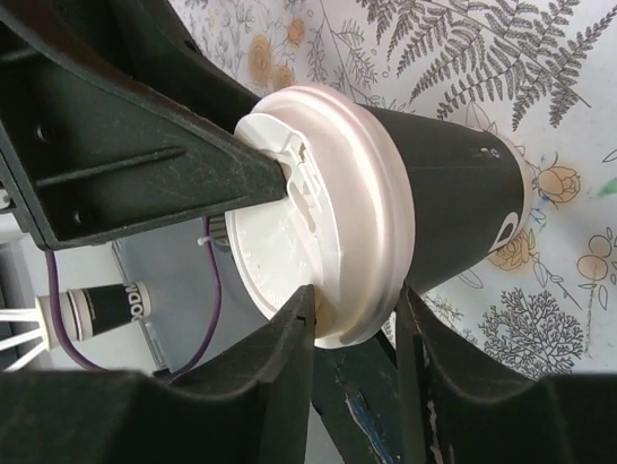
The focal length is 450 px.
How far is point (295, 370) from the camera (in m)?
0.084
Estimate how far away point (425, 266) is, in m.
0.150
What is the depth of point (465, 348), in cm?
9.1
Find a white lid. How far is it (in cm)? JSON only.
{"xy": [340, 235], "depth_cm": 12.3}
